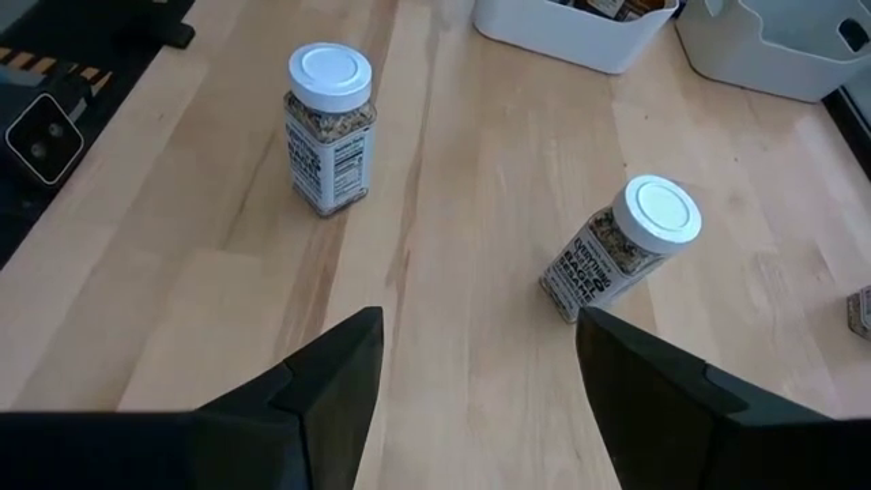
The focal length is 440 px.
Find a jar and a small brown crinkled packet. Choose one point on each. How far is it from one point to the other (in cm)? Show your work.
Jar: pixel (645, 226), depth ≈ 22.6 cm
Small brown crinkled packet: pixel (860, 300), depth ≈ 35.7 cm
Gap in the image plane ≈ 24.6 cm
Depth gap = 35.7 − 22.6 = 13.1 cm
Straight-line distance = √(gap in the image plane² + depth gap²) = √(24.6² + 13.1²) = 27.9 cm
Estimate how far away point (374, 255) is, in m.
0.31
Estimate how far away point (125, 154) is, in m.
0.31
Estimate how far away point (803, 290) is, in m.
0.37
